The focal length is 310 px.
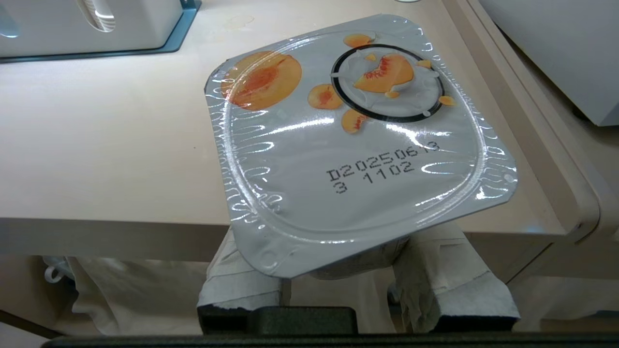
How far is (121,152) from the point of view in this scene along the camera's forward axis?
1.091 feet

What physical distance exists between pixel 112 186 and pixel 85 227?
43 millimetres

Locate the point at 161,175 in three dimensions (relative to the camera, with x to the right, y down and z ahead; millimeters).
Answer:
(-146, 0, 308)

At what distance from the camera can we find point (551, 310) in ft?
1.99

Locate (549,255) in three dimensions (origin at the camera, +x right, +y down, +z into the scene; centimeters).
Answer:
(22.5, 7.6, 29.1)

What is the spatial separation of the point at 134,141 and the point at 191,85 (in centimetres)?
11.2

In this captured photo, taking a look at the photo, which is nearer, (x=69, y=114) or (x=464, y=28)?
(x=69, y=114)

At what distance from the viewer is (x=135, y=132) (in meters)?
0.35

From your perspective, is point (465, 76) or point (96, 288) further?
point (96, 288)

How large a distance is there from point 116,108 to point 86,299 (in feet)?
1.75

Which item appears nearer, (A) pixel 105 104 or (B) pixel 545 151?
(B) pixel 545 151

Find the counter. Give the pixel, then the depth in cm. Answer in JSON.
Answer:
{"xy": [96, 154], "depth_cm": 33.2}

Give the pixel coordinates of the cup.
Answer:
(358,149)

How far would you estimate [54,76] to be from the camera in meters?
0.44

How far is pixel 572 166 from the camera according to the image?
0.26m

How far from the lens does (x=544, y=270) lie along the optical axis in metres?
0.32

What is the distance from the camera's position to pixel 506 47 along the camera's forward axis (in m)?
0.39

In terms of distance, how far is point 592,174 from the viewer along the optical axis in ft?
0.83

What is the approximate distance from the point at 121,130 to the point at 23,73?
239 mm
